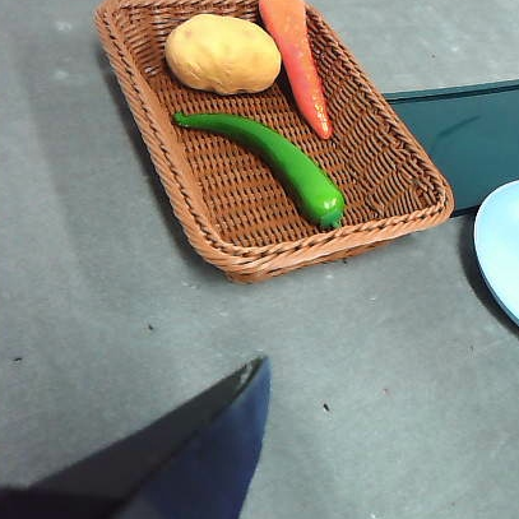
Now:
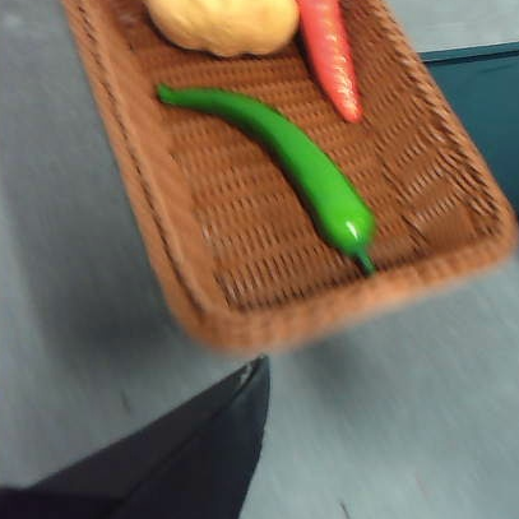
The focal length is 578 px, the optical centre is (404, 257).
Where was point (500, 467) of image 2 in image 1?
[453, 384]
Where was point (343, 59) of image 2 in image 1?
[317, 91]
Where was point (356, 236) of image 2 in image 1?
[330, 210]
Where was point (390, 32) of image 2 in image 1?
[352, 70]
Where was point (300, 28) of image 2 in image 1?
[283, 72]
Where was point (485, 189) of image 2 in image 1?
[428, 172]
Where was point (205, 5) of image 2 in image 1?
[212, 52]
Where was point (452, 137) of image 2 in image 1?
[401, 138]
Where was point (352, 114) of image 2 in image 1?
[325, 132]
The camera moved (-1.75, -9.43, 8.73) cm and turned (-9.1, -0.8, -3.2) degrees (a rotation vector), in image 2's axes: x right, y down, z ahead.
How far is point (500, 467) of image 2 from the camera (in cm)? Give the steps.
In image 1: (453, 384)
Lens distortion: small
Corrected for the turn = (453, 384) rotated by (9.1, 0.8, 3.2) degrees = (455, 293)
Disparity in y = 293 - 467 = -174 px
Pixels from centre = 293 - 257 = 36 px
Depth = (focal length × move down - pixels from centre × move ahead) / disparity = (578 × (-9.43) - 36 × 8.73) / (-174) = (-5450.54 - 314.28) / (-174) = -5764.82 / (-174) = 33.1 cm
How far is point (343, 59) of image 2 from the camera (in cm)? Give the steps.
In image 1: (317, 91)
Lens distortion: small
Corrected for the turn = (317, 91) rotated by (9.1, 0.8, 3.2) degrees = (333, -18)
Disparity in y = -18 - 59 = -77 px
Pixels from centre = -18 - 257 = -275 px
Depth = (focal length × move down - pixels from centre × move ahead) / disparity = (578 × (-9.43) - (-275) × 8.73) / (-77) = (-5450.54 - (-2400.75)) / (-77) = -3049.79 / (-77) = 39.6 cm
